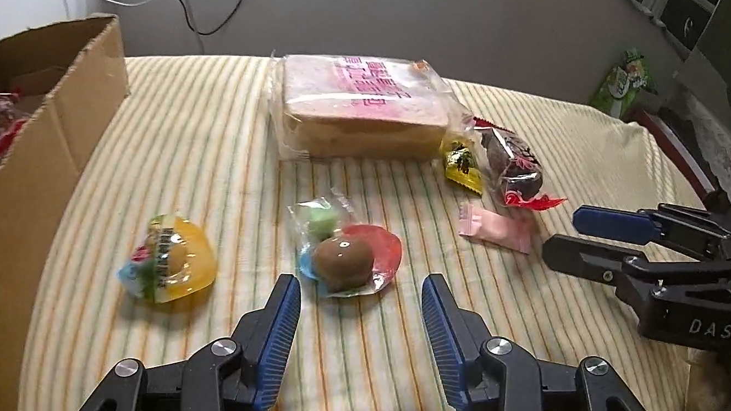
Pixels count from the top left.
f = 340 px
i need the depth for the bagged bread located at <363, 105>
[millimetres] approximately 187 mm
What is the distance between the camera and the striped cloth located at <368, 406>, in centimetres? approximately 11 cm
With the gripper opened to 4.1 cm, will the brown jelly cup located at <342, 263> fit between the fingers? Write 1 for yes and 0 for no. 1
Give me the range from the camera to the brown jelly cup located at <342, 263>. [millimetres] approximately 147 mm
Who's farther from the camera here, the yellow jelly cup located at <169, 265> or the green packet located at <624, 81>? the green packet
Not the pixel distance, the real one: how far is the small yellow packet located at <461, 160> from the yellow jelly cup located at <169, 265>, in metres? approximately 0.18 m
